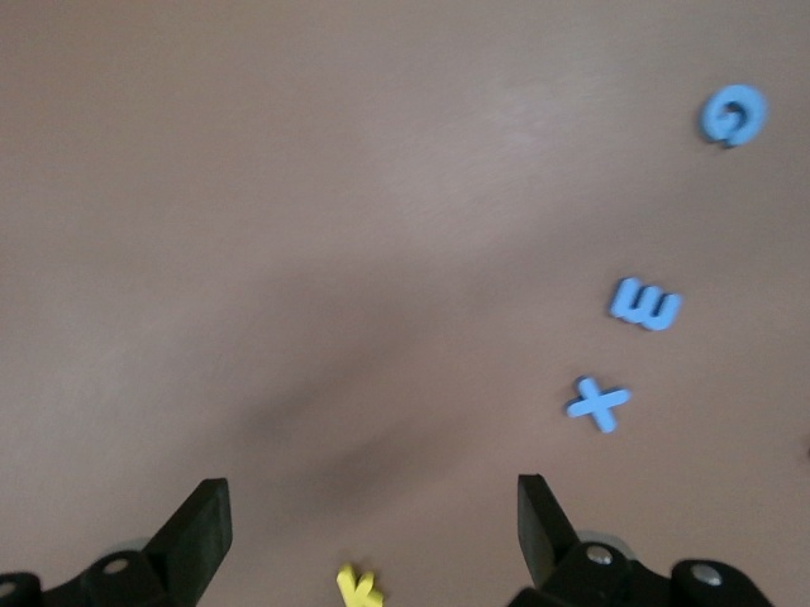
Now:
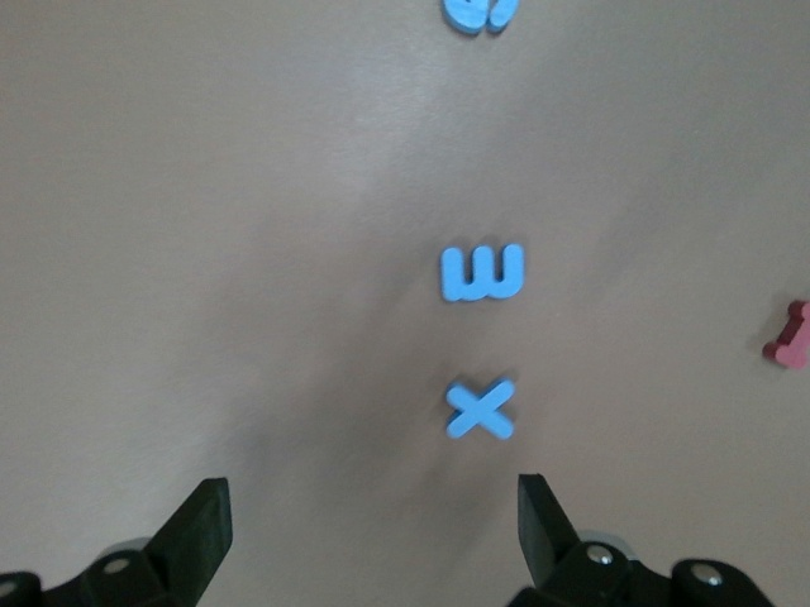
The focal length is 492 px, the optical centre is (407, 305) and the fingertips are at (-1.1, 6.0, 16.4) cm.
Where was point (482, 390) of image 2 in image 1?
[605, 390]
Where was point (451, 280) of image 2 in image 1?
[620, 301]
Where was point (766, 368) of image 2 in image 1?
[804, 463]
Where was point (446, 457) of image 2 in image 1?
[553, 428]
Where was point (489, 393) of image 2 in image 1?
[609, 394]
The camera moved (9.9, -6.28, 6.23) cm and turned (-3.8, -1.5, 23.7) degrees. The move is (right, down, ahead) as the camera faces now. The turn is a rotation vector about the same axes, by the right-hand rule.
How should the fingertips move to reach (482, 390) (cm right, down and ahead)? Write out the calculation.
Same point in image 1: (605, 390)
Lens distortion: small
Without the rotation = (605, 390) rotated by (3.8, 1.5, -23.7) degrees = (630, 269)
Disparity in x = 630 - 482 = 148 px
Pixels from centre = 630 - 407 = 223 px
Depth = (focal length × move right - pixels from centre × move ahead) / disparity = (492 × 9.9 - 223 × 6.23) / 148 = (4870.8 - 1389.29) / 148 = 3481.51 / 148 = 23.5 cm
Right of the camera = (x - centre x) × depth / focal length = (482 - 407) × 23.5 / 492 = 3.6 cm
Down from the camera = (y - centre y) × depth / focal length = (390 - 305) × 23.5 / 492 = 4.1 cm
From the fingertips = (right, down, depth) - fingertips = (3.6, 4.1, 23.5) - (-1.1, 6.0, 16.4) = (4.7, -1.9, 7.1) cm
Between the fingers? no
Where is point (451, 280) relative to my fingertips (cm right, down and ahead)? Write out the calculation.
Same point in image 1: (620, 301)
Lens distortion: small
Without the rotation = (620, 301) rotated by (3.8, 1.5, -23.7) degrees = (610, 179)
Disparity in x = 610 - 451 = 159 px
Pixels from centre = 610 - 407 = 203 px
Depth = (focal length × move right - pixels from centre × move ahead) / disparity = (492 × 9.9 - 203 × 6.23) / 159 = (4870.8 - 1264.69) / 159 = 3606.11 / 159 = 22.7 cm
Right of the camera = (x - centre x) × depth / focal length = (451 - 407) × 22.7 / 492 = 2.0 cm
Down from the camera = (y - centre y) × depth / focal length = (280 - 305) × 22.7 / 492 = -1.2 cm
From the fingertips = (right, down, depth) - fingertips = (2.0, -1.2, 22.7) - (-1.1, 6.0, 16.4) = (3.1, -7.2, 6.3) cm
Between the fingers? no
